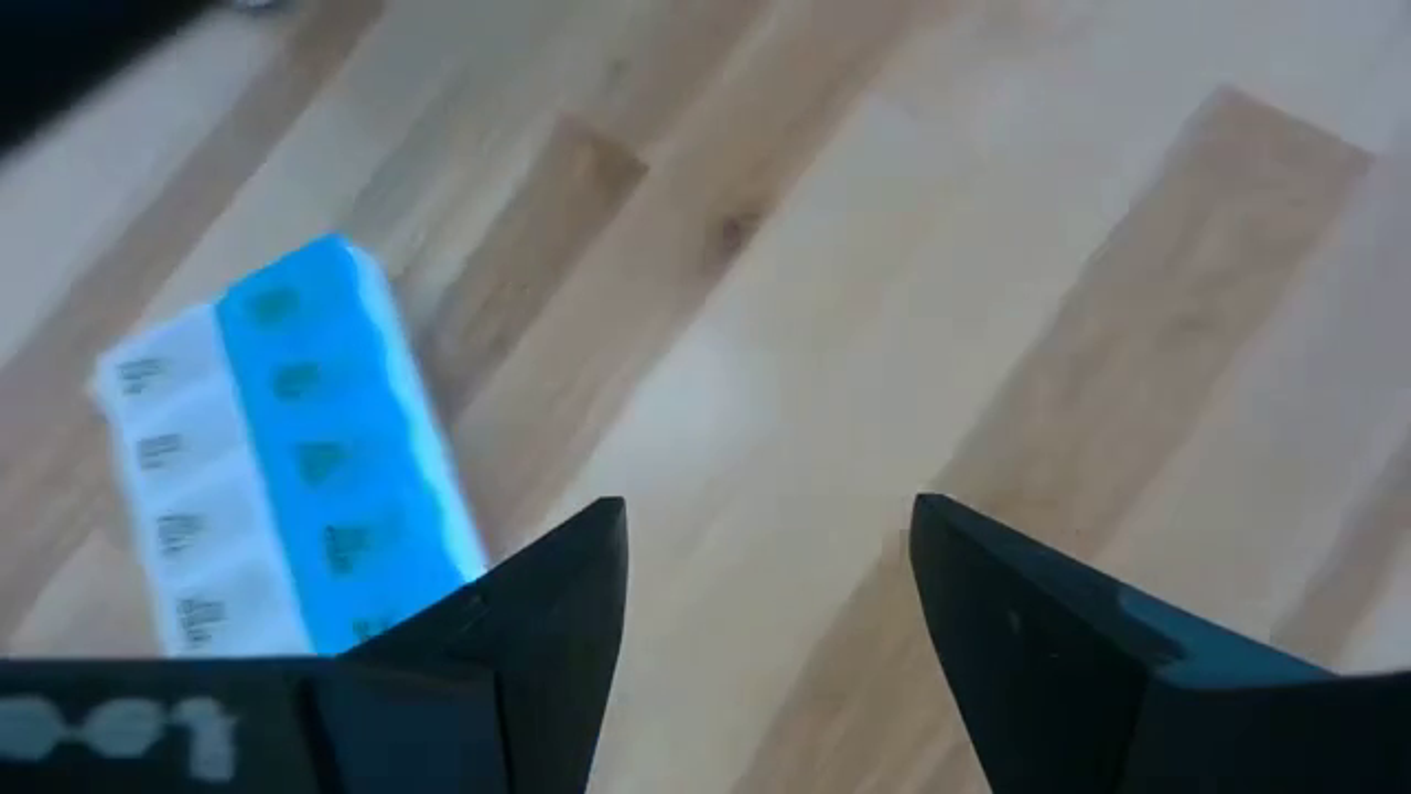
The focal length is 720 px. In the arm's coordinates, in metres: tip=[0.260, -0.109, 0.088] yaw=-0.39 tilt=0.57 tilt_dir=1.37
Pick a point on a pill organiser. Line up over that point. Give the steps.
Pill organiser: pixel (305, 537)
Where the gripper would land: (791, 542)
Error right in the picture ≈ -0.135 m
Error up in the picture ≈ 0.002 m
Picture right, in the arm's axes = (cos(yaw), sin(yaw)) = (cos(-0.39), sin(-0.39)) = (0.925, -0.380)
Picture up, in the arm's axes = (-sin(yaw), cos(yaw)) = (0.380, 0.925)
Move = error right · picture right + error up · picture up = -0.135 · (0.925, -0.380) + 0.002 · (0.380, 0.925) = (-0.124, 0.053) m
New position = tip + move = (0.260, -0.109) + (-0.124, 0.053) = (0.136, -0.056) m
Distance to move = √((-0.124)² + 0.053²) = 0.135 m
Lined up before the move (within 0.02 m)? 0.135 ≥ 0.02, so no
